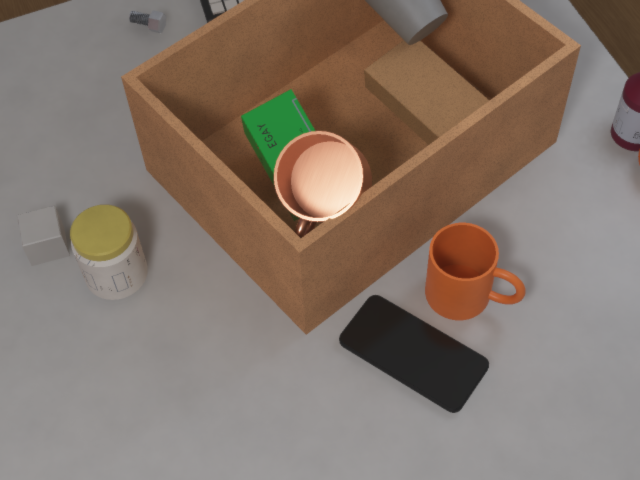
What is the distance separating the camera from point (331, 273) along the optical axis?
111.9 centimetres

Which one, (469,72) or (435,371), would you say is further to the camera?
(469,72)

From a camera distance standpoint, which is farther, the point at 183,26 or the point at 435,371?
the point at 183,26

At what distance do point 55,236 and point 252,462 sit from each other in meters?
0.34

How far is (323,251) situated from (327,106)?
0.33 m

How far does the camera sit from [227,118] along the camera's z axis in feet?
4.37

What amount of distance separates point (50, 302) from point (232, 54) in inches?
13.86

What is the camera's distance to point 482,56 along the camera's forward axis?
1311mm

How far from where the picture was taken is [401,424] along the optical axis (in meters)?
1.12

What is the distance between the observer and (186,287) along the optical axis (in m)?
1.22

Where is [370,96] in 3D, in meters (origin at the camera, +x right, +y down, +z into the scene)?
(0.064, -0.181, 1.357)

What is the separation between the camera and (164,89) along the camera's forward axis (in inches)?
47.65

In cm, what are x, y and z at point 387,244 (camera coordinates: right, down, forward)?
(7.3, 0.5, 116.8)

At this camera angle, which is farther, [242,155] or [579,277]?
[242,155]

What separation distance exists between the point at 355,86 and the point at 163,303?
38.0 cm

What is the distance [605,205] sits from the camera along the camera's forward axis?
4.139 ft

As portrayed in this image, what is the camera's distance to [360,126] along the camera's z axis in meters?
1.33
